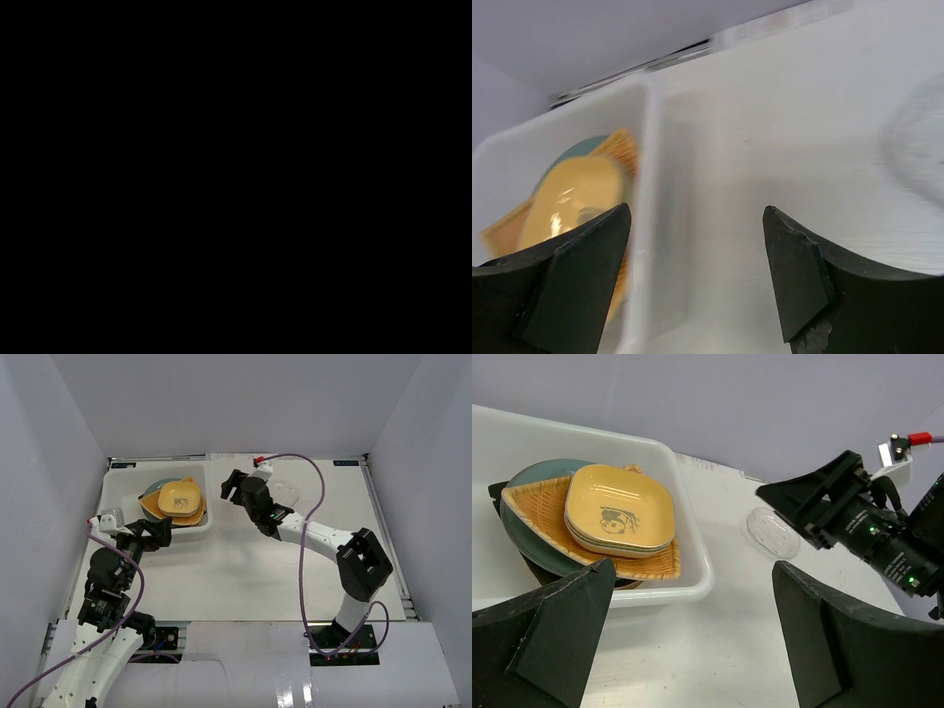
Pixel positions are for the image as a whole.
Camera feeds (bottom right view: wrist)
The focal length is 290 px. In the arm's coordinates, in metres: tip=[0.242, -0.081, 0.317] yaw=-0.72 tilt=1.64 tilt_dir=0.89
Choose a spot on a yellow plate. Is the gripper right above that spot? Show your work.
Yellow plate: at (619, 508)
Spot straight below the gripper: (590, 704)
Error right in the picture ~ -0.039 m, after correcting for the viewing angle (in raw pixels, the point is right of the landing spot)
Error up in the picture ~ 0.220 m
Picture right, in the arm's axes = (cos(yaw), sin(yaw)) = (cos(-0.72), sin(-0.72)) = (0.752, -0.659)
Picture up, in the arm's axes = (-sin(yaw), cos(yaw)) = (0.659, 0.752)
Move = error right * picture right + error up * picture up = -0.039 * (0.752, -0.659) + 0.220 * (0.659, 0.752) = (0.116, 0.191) m
Goal = tip + move = (0.242, -0.081) + (0.116, 0.191) = (0.358, 0.110) m
Distance to move = sqrt(0.116**2 + 0.191**2) = 0.223 m
Lined up (within 0.02 m)? 0.223 >= 0.02, so no
